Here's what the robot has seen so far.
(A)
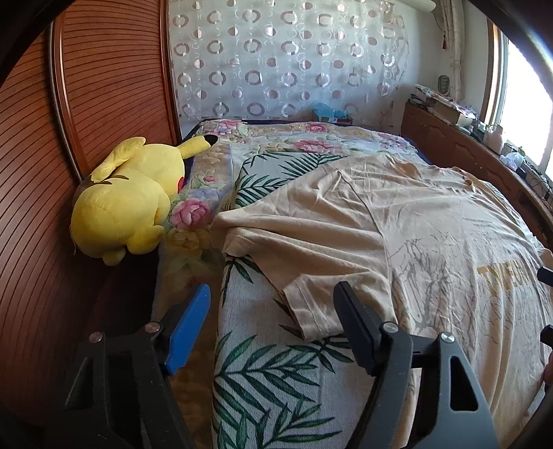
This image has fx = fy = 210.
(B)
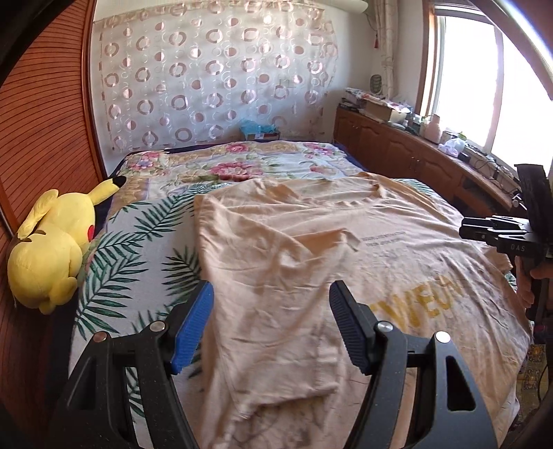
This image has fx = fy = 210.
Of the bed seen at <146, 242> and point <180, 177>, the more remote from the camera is point <180, 177>.
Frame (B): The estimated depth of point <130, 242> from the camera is 22 cm.
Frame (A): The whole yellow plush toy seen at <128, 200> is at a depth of 35 cm.
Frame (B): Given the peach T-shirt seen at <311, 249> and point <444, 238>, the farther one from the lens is point <444, 238>.
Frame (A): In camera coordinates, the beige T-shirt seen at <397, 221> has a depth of 21 cm.
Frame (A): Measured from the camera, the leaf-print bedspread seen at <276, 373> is 11 cm away.
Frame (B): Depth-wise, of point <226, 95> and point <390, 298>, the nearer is point <390, 298>.
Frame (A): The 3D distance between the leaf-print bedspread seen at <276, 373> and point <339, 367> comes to 4 cm.
